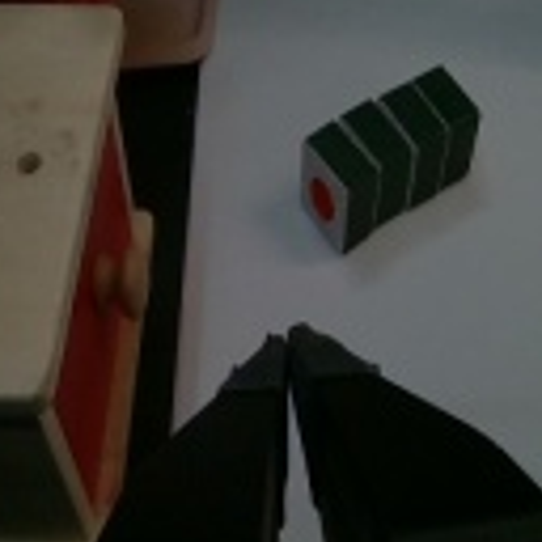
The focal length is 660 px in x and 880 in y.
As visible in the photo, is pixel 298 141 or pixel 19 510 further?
pixel 298 141

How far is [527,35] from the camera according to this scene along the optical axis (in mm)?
437

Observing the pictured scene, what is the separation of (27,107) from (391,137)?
0.179 meters

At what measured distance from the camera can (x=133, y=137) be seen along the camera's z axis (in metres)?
0.392

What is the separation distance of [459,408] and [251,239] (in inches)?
4.90

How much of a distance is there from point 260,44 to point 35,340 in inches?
11.22

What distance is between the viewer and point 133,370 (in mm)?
299

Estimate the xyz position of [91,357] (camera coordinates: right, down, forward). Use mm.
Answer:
(-70, 25, 256)

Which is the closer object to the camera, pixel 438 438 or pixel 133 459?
pixel 438 438

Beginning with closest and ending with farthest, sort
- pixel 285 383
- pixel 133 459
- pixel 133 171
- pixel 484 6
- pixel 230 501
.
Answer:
pixel 230 501 → pixel 285 383 → pixel 133 459 → pixel 133 171 → pixel 484 6

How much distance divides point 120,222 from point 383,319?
0.425 ft

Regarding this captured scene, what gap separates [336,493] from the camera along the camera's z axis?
0.113 meters

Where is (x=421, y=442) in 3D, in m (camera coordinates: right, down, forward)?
(0.021, 0.018, 0.090)

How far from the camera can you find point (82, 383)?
245 millimetres

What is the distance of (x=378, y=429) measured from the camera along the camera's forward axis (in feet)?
0.311

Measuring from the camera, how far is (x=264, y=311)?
0.323m

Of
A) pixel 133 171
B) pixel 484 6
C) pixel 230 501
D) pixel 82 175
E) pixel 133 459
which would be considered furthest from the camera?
pixel 484 6

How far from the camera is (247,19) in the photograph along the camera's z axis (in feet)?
1.484

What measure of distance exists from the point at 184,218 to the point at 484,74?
207mm

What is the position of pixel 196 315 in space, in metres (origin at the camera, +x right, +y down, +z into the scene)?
(-0.036, 0.016, 0.322)

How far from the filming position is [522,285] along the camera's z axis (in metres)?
0.326

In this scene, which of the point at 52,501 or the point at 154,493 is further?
the point at 52,501

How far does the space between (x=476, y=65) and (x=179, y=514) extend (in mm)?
392
